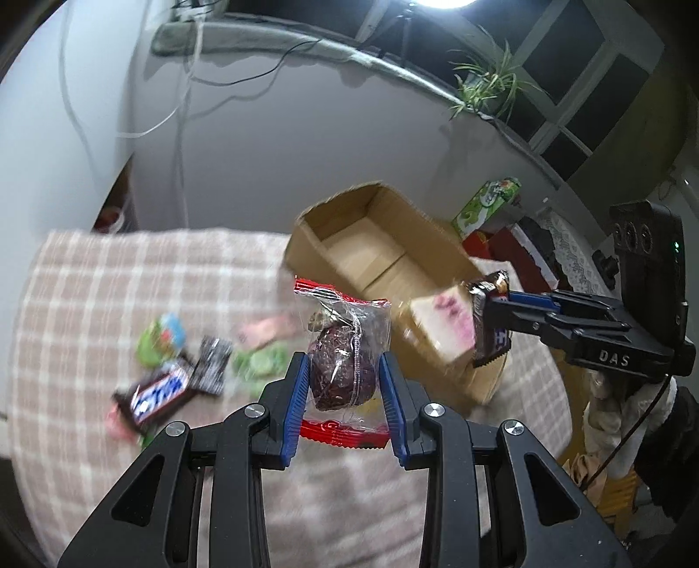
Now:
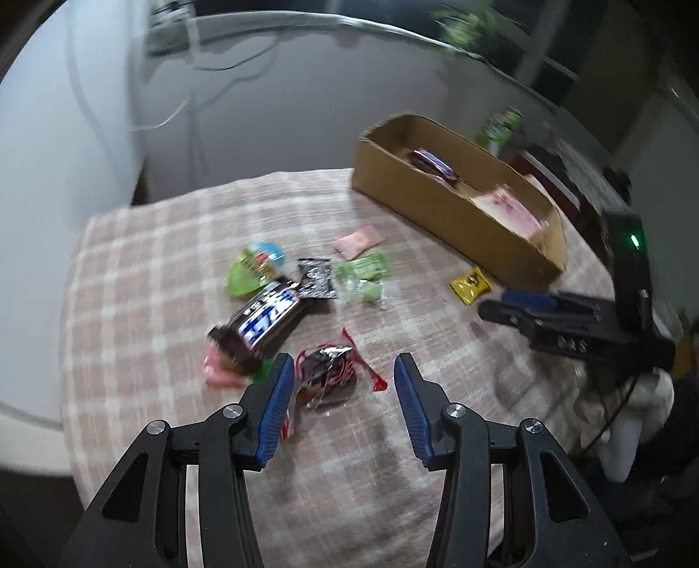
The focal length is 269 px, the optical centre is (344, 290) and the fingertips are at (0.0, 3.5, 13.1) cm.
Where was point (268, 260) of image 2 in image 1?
[169, 341]
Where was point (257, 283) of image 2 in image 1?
[158, 358]
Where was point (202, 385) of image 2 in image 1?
[106, 430]
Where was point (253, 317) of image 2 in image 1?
[144, 394]
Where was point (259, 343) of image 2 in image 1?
[145, 419]
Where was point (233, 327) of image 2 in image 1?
[128, 399]
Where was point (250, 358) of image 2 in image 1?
[138, 429]
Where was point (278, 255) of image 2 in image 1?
[178, 339]
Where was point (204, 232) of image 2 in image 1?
[132, 286]
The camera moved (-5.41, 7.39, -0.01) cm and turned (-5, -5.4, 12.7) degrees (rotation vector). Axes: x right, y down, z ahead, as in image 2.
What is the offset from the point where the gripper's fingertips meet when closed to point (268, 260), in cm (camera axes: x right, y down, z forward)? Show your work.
Match in image 1: (169, 341)
Lens distortion: too large to triangulate
Estimated depth ~ 19.7 cm
Right of the camera ~ -5.8 cm
Down from the camera ~ -2.2 cm
From the fingertips = (right, down, depth) - fingertips = (-5.8, -2.2, 19.7) - (0.0, 3.5, 13.1) = (-5.8, -5.7, 6.6) cm
Between the fingers? no
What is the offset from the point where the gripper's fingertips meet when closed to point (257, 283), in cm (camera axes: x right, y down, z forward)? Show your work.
Match in image 1: (158, 358)
Lens distortion: too large to triangulate
Estimated depth ~ 19.0 cm
Right of the camera ~ -6.4 cm
Down from the camera ~ -0.5 cm
From the fingertips = (right, down, depth) - fingertips = (-6.4, -0.5, 19.0) - (0.0, 3.5, 13.1) = (-6.4, -4.0, 5.9) cm
Between the fingers? no
